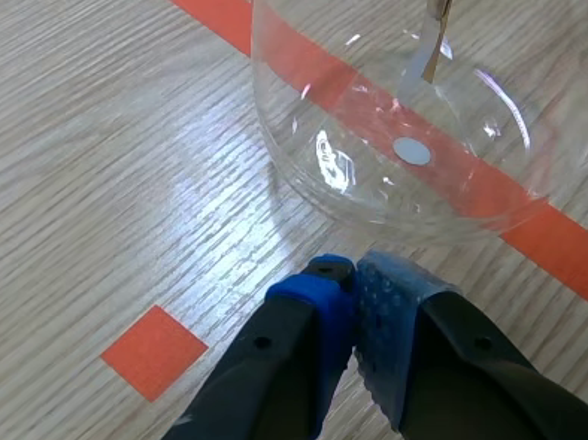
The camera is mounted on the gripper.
How far back from the lens is the small orange tape square @ (157, 348)?
(1) 3 in
(2) 4 in
(3) 6 in
(3)
